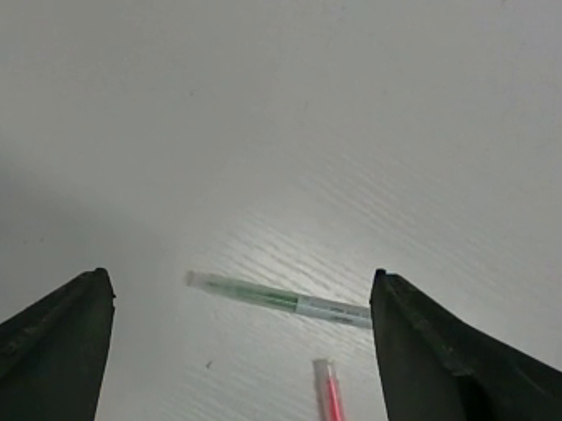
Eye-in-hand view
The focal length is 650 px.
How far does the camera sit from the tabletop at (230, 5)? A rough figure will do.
327 millimetres
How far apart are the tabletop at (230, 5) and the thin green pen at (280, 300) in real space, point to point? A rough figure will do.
150 millimetres
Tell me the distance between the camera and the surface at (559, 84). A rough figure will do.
369 millimetres
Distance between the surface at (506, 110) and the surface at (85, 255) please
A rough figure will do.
236 millimetres
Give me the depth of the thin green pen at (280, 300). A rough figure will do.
327 millimetres
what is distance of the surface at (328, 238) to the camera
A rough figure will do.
334 millimetres
